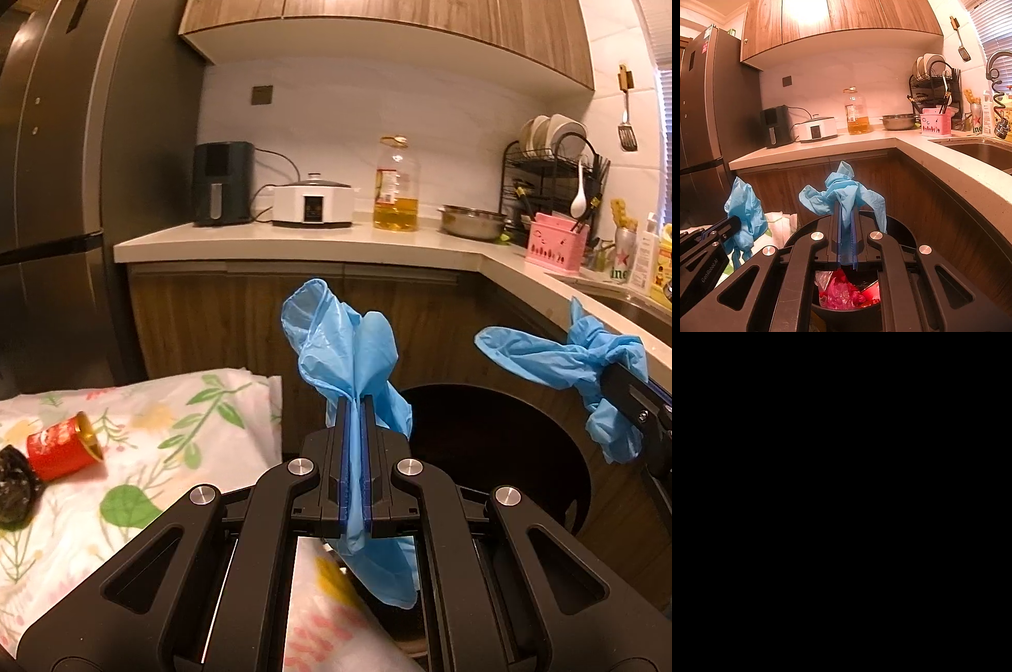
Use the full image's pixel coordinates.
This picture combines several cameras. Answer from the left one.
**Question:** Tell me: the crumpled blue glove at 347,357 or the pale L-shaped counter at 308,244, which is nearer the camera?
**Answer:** It's the crumpled blue glove.

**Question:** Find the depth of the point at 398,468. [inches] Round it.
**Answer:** Its depth is about 3 in.

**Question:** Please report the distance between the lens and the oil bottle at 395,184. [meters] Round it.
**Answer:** Maybe 0.96 m.

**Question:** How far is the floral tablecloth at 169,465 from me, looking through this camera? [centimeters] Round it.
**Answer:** Its depth is about 30 cm.

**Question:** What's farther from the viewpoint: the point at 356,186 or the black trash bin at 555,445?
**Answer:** My answer is the point at 356,186.

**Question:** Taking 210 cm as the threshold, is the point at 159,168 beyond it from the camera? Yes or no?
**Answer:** no

